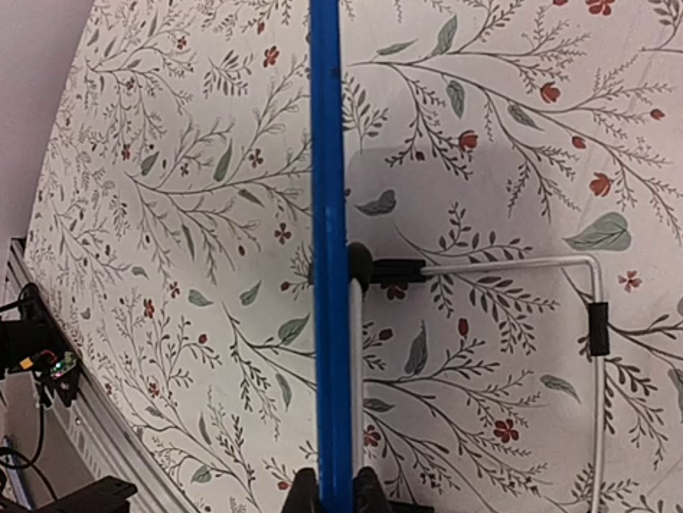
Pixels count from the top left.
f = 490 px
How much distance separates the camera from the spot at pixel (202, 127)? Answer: 0.391 m from the camera.
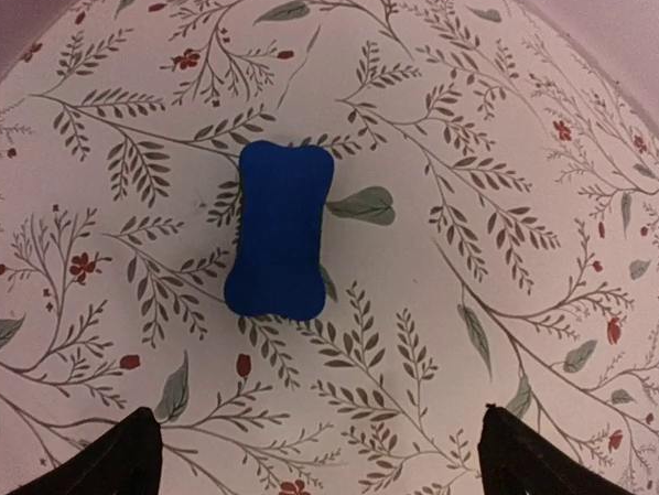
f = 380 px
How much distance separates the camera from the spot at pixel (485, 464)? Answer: 0.087 m from the camera.
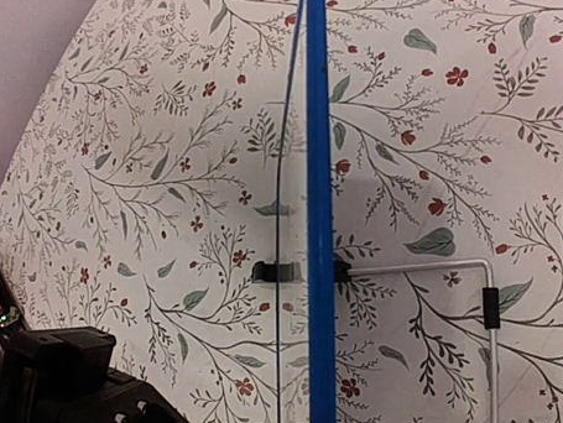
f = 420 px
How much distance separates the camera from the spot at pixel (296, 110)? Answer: 0.337 m from the camera.
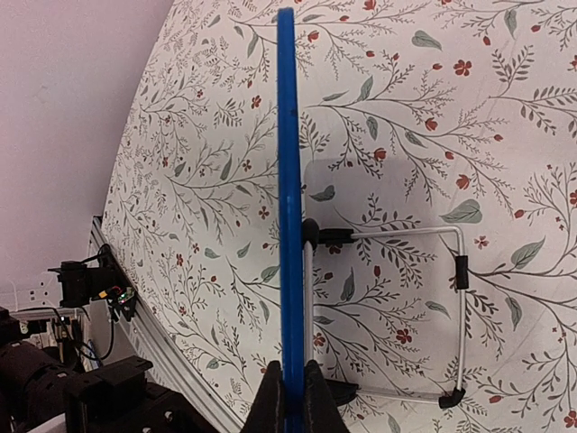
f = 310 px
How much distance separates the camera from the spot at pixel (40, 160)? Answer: 0.527 m from the camera.
